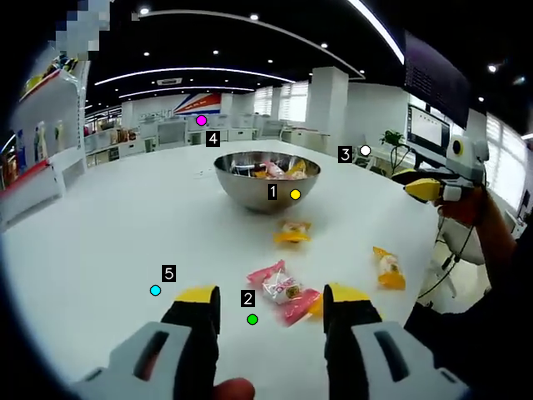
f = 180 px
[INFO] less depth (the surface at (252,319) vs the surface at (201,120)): The surface at (252,319)
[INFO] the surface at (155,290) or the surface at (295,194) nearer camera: The surface at (155,290)
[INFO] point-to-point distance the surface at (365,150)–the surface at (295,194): 2259 mm
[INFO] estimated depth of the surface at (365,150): 2050 mm
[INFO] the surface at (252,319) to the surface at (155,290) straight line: 117 mm
